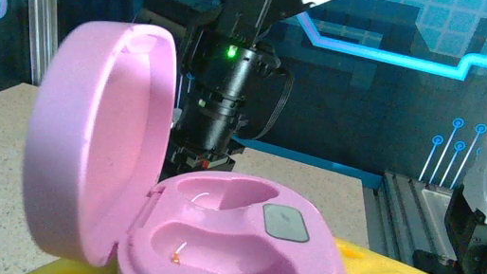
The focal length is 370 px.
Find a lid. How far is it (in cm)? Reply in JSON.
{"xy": [83, 106], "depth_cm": 5.1}
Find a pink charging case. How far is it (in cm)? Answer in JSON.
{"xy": [230, 264], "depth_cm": 6.8}
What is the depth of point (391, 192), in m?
0.61
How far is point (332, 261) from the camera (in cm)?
6.4
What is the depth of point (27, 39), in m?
0.75
